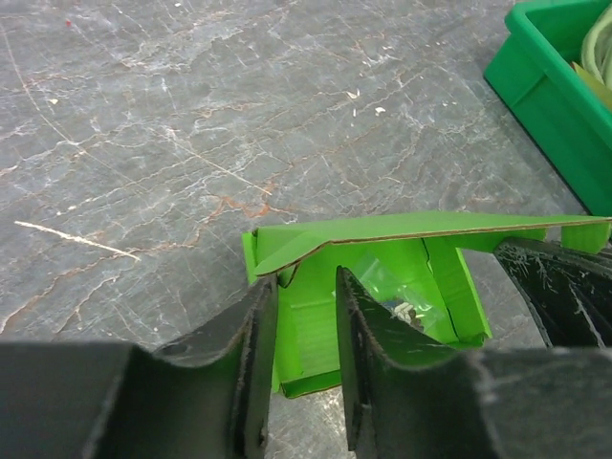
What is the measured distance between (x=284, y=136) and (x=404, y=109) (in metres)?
0.11

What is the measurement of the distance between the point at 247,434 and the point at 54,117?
0.25 m

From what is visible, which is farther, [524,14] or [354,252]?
[524,14]

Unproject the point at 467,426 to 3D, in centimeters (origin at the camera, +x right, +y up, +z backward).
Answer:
(1.4, -1.8, -3.3)

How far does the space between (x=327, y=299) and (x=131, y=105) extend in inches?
7.20

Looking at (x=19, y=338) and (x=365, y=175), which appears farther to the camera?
(x=365, y=175)

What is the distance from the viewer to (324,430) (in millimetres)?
197

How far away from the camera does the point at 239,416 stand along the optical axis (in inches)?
2.63

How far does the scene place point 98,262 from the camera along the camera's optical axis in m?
0.20

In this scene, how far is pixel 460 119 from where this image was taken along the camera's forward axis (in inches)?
12.55

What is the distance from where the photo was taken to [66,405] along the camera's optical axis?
31 millimetres

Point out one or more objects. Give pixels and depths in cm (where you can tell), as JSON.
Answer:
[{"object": "box", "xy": [316, 331], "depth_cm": 21.5}, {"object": "small clear plastic bag", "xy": [388, 287]}]

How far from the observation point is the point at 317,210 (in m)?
0.25

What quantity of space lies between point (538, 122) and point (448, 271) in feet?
0.58

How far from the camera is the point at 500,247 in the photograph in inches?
7.45

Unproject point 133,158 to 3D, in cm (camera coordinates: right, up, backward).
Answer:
(-11.3, 4.6, -23.5)

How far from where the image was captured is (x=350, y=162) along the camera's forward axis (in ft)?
0.90
